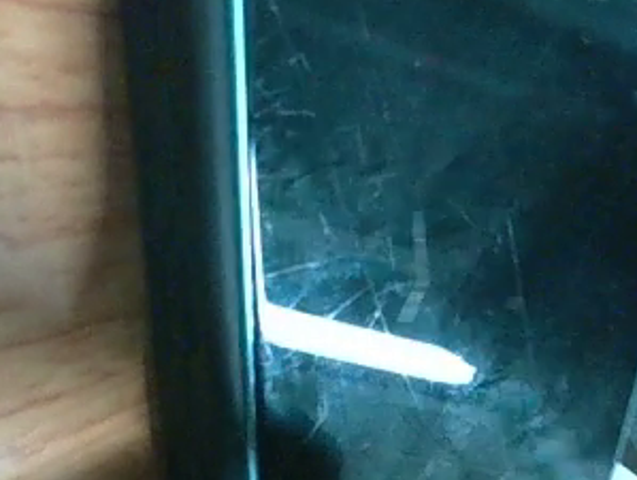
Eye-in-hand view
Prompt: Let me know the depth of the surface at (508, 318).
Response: 10.5 centimeters.

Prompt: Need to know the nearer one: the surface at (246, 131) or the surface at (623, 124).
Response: The surface at (246, 131).

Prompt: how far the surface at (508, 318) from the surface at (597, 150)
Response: 2.4 centimeters.

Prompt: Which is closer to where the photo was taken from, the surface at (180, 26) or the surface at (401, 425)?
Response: The surface at (180, 26).

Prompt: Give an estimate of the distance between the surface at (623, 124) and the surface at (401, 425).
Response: 4.8 centimeters.

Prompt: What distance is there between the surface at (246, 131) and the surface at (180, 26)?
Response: 1.0 centimeters.

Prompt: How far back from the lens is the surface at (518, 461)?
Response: 11.8 centimeters.

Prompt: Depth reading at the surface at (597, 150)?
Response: 10.7 centimeters.

